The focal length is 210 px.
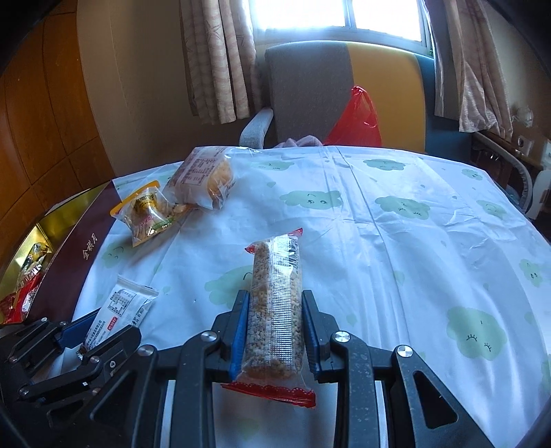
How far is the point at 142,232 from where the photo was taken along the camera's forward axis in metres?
0.20

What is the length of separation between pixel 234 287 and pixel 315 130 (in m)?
0.90

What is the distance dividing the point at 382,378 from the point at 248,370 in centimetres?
5.7

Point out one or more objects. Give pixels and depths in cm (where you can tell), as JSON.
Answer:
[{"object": "white tablecloth", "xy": [395, 241], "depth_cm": 16.6}, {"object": "clear-wrapped grain bar", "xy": [275, 303]}]

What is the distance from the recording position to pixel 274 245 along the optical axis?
0.13 metres

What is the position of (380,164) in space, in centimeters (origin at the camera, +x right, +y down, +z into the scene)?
(16.3, -11.7, 28.3)

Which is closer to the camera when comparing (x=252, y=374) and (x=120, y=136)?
(x=252, y=374)

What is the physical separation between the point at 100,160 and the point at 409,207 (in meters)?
2.02

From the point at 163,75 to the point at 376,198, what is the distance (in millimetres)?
1454

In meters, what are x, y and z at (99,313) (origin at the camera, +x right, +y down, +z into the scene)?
(-0.144, 0.060, 0.121)

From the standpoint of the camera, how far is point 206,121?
91.8 cm

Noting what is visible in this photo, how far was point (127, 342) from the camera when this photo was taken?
106mm

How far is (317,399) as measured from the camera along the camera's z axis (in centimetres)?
8.9

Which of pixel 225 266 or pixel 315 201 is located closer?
pixel 225 266

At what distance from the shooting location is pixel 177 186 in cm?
22.1

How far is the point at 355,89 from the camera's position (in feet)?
1.55

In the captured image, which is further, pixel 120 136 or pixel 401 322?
pixel 120 136

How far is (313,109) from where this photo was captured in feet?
2.60
